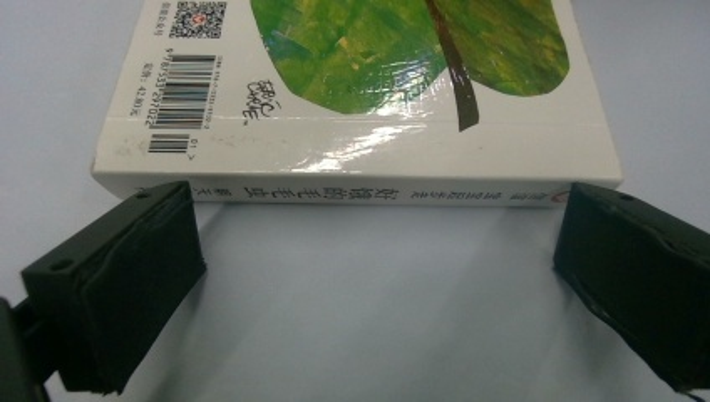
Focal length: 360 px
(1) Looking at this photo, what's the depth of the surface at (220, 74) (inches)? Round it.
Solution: 3
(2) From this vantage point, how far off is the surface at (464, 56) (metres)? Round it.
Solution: 0.09
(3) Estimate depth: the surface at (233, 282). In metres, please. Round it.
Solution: 0.09
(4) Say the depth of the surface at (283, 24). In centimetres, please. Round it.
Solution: 9
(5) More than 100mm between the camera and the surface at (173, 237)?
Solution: No
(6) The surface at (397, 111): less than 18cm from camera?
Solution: Yes
